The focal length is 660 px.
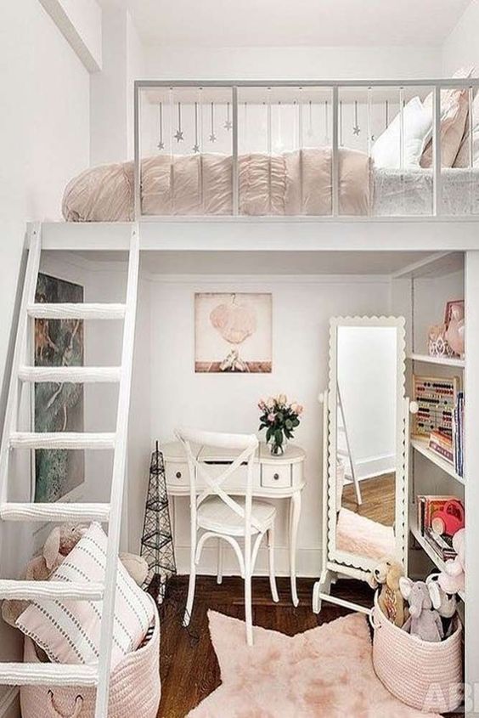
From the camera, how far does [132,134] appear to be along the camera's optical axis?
383 centimetres

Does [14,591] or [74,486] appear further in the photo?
[74,486]

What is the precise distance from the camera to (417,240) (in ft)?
8.29

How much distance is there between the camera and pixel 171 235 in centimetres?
255

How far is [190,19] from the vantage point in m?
3.81

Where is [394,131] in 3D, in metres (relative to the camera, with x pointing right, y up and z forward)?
(0.76, 1.11, 3.20)

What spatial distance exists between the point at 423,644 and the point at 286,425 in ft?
4.42

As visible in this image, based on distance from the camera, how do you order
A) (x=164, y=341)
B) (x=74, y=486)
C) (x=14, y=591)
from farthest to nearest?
(x=164, y=341) → (x=74, y=486) → (x=14, y=591)

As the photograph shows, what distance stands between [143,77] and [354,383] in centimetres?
233

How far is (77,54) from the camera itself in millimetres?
3455

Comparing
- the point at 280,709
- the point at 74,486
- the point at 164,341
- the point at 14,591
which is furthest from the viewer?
the point at 164,341

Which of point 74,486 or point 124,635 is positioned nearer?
point 124,635

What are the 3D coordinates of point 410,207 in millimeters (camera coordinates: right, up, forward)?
(669, 591, 2568)

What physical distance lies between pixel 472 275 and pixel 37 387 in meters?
1.84

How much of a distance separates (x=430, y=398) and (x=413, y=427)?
1.04ft

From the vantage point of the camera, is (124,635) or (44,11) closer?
(124,635)

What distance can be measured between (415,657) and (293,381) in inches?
69.8

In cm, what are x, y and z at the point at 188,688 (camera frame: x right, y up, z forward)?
(-21, -134, 267)

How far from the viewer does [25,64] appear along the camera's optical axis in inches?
103

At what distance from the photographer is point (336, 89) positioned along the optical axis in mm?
2529

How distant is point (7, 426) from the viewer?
2340mm

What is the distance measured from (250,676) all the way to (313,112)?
11.1ft

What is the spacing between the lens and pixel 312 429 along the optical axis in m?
3.98
